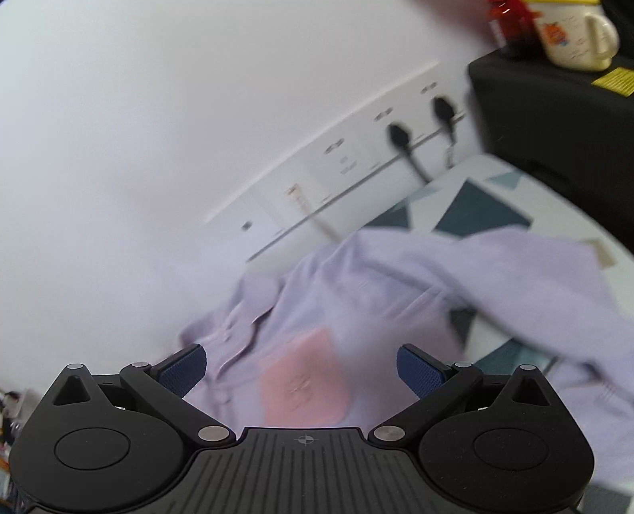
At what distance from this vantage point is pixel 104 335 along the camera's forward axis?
0.523 m

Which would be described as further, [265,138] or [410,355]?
[265,138]

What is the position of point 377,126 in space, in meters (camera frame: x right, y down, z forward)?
(0.088, -0.187, 0.393)

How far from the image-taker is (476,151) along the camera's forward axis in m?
0.430

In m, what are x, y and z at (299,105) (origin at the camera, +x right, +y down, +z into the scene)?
(-0.021, -0.202, 0.361)

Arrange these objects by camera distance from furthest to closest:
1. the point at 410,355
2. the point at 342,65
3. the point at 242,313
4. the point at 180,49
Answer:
the point at 242,313 > the point at 342,65 > the point at 180,49 > the point at 410,355

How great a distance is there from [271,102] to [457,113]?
278mm

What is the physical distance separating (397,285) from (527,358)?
16.4 centimetres

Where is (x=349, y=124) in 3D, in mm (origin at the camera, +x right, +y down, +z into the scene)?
(46, -185, 386)

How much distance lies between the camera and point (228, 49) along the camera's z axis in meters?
0.297

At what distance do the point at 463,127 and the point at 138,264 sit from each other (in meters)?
0.580

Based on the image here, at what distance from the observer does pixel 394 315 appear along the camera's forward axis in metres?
0.300

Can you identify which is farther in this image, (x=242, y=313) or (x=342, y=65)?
(x=242, y=313)

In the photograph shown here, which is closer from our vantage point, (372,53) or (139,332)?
(372,53)

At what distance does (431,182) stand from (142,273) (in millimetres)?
508

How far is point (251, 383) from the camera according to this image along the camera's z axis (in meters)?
0.340

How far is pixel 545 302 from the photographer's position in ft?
0.637

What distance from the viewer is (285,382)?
31.6 centimetres

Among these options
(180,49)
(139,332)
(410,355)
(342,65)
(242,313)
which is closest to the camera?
(410,355)

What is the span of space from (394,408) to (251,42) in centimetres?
43.3

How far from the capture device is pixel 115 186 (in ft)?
1.189

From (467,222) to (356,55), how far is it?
0.264m

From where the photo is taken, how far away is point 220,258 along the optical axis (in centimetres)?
47.2
